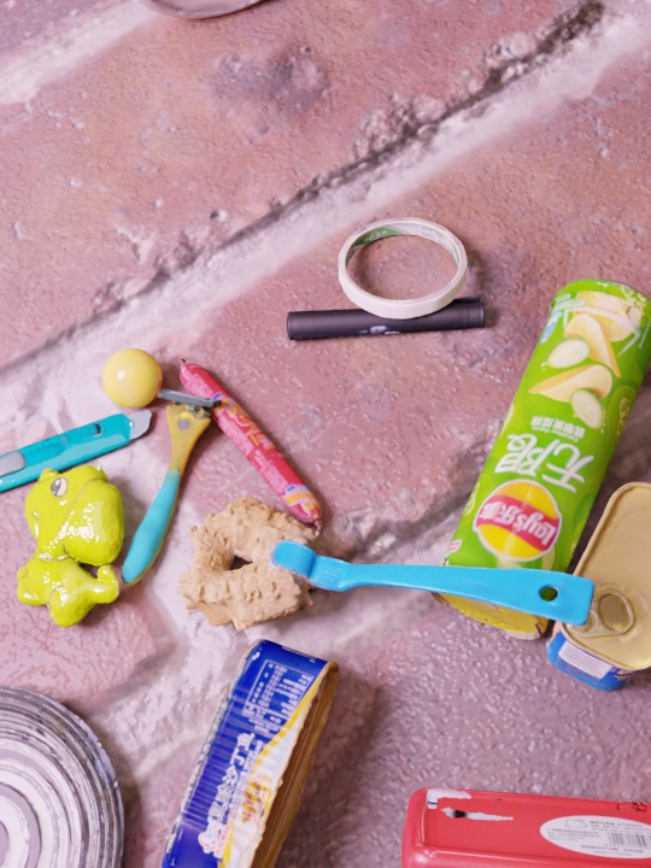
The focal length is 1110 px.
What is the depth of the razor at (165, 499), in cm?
71.0
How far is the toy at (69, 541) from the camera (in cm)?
70.2
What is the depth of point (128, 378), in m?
0.717
